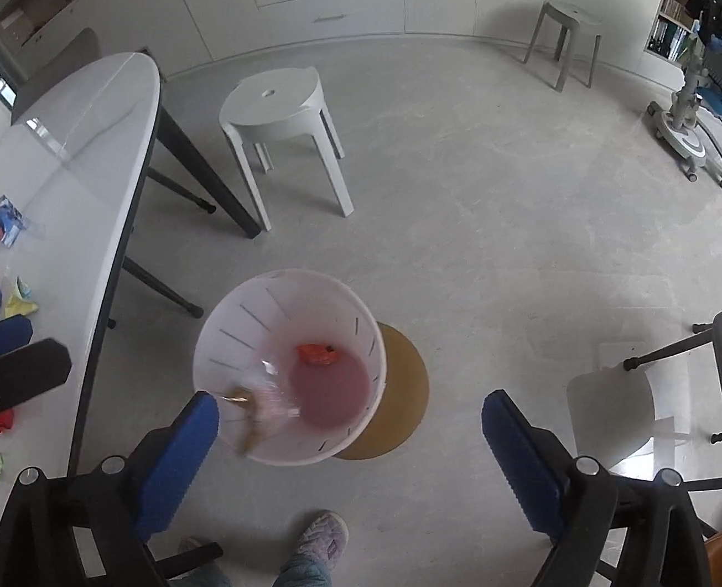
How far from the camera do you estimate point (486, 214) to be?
106.8 centimetres

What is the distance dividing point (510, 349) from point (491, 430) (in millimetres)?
891

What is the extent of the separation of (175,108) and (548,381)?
220.0 centimetres

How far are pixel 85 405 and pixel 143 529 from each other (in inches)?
8.34

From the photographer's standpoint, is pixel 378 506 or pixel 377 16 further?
pixel 377 16

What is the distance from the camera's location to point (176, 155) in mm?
683

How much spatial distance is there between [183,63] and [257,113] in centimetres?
165.7

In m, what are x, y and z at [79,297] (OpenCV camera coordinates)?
(-0.231, 0.001, 0.211)

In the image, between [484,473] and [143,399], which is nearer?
[484,473]

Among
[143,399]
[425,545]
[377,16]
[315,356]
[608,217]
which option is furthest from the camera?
[377,16]

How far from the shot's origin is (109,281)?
221mm

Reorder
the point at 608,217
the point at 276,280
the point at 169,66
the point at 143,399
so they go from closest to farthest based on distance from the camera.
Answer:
the point at 276,280
the point at 143,399
the point at 608,217
the point at 169,66

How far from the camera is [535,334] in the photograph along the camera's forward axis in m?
0.903

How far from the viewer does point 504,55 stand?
1.455 metres

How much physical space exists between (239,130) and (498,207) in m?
0.846

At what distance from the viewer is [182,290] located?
1.070 m

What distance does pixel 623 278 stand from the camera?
0.933 m

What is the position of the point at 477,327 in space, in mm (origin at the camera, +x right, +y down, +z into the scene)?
(331, 96, 930)

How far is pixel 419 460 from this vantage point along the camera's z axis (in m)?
0.813

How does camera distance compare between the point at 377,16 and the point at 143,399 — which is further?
the point at 377,16

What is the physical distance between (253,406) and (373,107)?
1.306 metres

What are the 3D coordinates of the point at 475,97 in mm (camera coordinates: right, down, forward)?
(526, -890, 1309)

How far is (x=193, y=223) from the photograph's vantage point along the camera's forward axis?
1.178m
